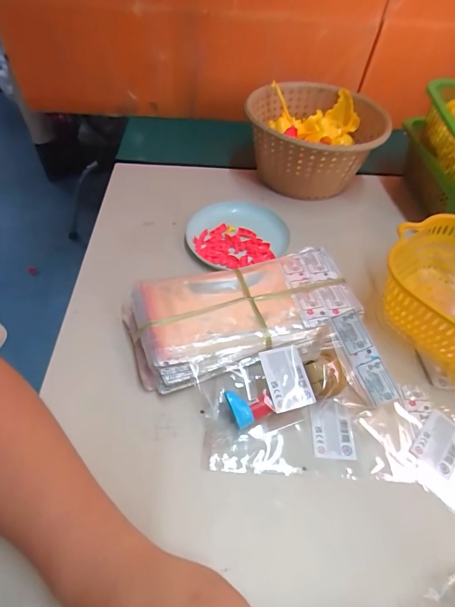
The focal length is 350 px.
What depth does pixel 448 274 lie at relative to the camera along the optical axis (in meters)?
0.477

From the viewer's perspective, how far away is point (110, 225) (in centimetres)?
50.6

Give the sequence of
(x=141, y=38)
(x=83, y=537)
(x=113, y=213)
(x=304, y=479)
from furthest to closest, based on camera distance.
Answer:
(x=141, y=38)
(x=113, y=213)
(x=304, y=479)
(x=83, y=537)

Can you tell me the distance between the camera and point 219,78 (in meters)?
0.729

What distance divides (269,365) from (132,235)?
0.974 ft

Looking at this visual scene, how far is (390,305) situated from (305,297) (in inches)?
3.78

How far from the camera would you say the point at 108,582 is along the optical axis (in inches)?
8.29

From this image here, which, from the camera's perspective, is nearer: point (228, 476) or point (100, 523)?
point (100, 523)

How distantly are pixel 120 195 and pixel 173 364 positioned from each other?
32.7 cm

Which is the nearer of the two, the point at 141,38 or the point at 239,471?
the point at 239,471

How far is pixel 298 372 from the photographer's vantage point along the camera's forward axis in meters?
0.346

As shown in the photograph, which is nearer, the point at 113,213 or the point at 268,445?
the point at 268,445

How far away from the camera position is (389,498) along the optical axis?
31.5 cm

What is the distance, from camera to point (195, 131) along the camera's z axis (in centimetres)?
75.1

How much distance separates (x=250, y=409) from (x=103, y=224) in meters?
0.341

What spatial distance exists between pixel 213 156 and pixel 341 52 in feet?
1.006

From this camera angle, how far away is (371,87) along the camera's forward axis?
0.685m

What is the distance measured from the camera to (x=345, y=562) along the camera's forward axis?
0.294 m

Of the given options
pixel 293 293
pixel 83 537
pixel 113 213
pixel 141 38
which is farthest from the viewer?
pixel 141 38

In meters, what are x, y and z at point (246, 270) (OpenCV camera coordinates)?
(0.024, -0.041, 0.429)

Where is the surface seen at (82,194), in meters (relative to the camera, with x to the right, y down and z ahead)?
(-0.598, -0.450, 1.430)

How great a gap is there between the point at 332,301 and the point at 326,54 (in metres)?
0.514

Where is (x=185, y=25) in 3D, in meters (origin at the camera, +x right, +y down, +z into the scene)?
(-0.074, -0.486, 0.605)
